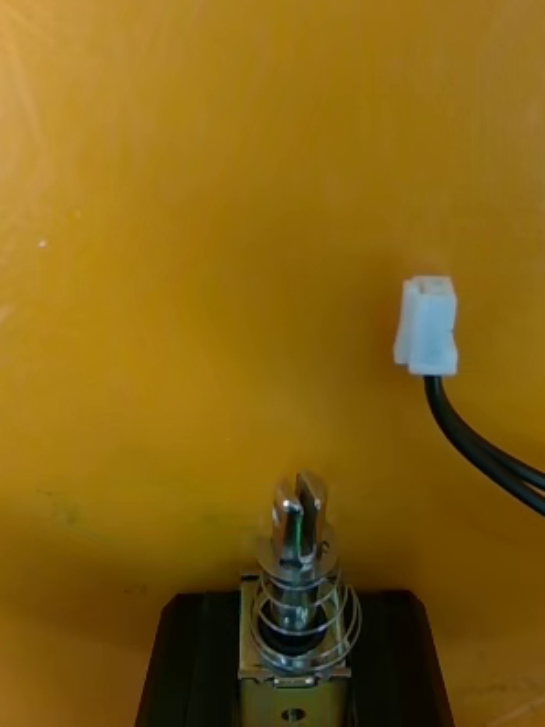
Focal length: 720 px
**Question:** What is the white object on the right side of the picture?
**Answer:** A plastic electrical connector

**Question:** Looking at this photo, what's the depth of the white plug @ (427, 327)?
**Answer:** Looks like 2.6 inches.

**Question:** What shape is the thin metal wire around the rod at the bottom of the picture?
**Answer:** It is wound into a round, spiral coil.

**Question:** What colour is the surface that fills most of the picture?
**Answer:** Orange-yellow

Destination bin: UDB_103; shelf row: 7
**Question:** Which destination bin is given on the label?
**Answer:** The destination bin is UDB_103.

